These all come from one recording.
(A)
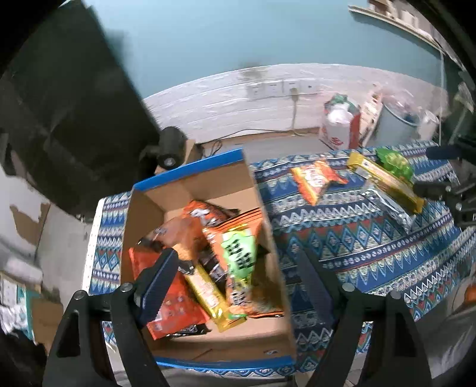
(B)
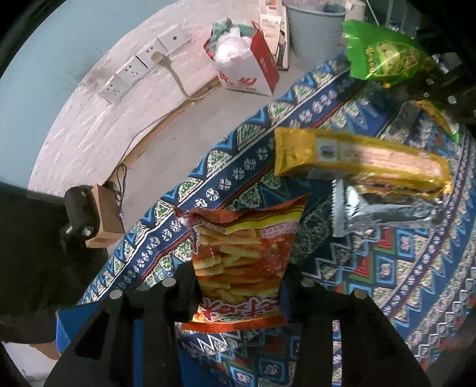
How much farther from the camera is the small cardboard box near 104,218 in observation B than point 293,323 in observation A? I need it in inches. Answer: 15 inches
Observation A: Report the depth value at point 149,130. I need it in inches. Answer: 32 inches
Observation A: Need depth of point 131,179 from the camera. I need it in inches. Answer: 28 inches
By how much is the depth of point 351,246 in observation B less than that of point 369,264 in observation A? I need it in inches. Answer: 4 inches
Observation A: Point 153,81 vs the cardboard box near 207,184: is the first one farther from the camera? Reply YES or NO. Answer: YES
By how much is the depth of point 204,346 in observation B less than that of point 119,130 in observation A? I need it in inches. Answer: 18 inches
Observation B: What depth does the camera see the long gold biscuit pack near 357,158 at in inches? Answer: 5 inches
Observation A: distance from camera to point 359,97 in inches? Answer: 27 inches
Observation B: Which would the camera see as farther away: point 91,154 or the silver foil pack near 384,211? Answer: point 91,154
